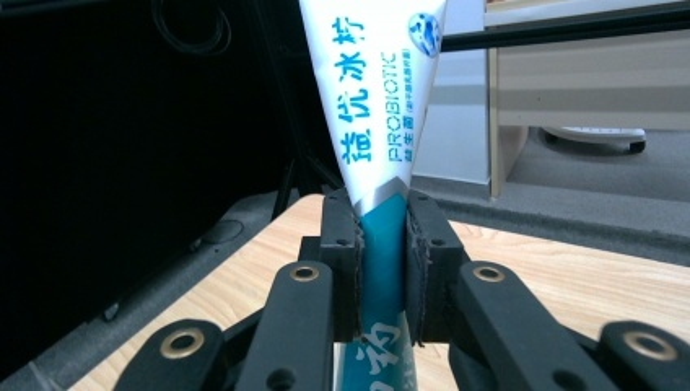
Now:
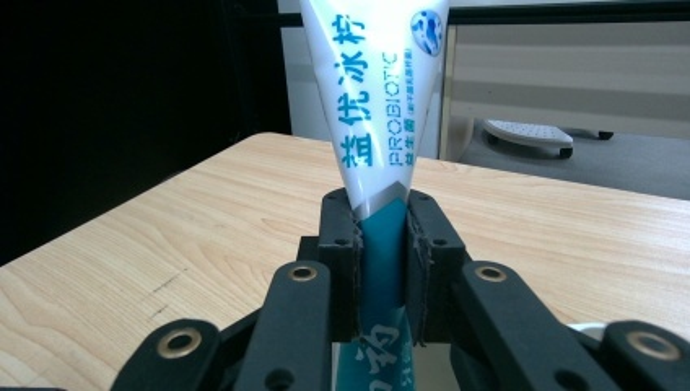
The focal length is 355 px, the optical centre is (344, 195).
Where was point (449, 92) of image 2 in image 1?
[495, 102]
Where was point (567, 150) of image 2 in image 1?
[638, 144]
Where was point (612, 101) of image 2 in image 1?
[684, 98]
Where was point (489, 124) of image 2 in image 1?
[545, 123]
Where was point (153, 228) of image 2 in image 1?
[227, 306]
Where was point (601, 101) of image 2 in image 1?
[669, 99]
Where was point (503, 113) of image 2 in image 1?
[556, 119]
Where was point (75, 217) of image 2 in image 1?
[163, 251]
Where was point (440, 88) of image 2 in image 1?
[485, 100]
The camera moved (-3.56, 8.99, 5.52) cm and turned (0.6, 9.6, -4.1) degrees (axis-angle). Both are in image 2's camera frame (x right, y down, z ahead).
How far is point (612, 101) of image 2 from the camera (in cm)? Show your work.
Match in image 1: (684, 98)
Lens distortion: small
With the camera's turn undone = (684, 98) rotated by (-0.6, -9.6, 4.1) degrees = (589, 134)
Parallax in y = 134 - 101 = 33 px
Pixels from centre = 134 - 195 = -61 px
Depth = (focal length * move down - pixels from centre * move ahead) / parallax = (355 * 8.99 - (-61) * 5.52) / 33 = (3191.45 - (-336.72)) / 33 = 3528.17 / 33 = 106.9 cm
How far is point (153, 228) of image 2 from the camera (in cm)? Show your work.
Match in image 1: (227, 306)
Lens distortion: small
With the camera's turn undone = (227, 306) rotated by (-0.6, -9.6, 4.1) degrees = (147, 307)
Parallax in y = 307 - 228 = 79 px
Pixels from centre = 307 - 195 = 112 px
Depth = (focal length * move down - pixels from centre * move ahead) / parallax = (355 * 8.99 - 112 * 5.52) / 79 = (3191.45 - 618.24) / 79 = 2573.21 / 79 = 32.6 cm
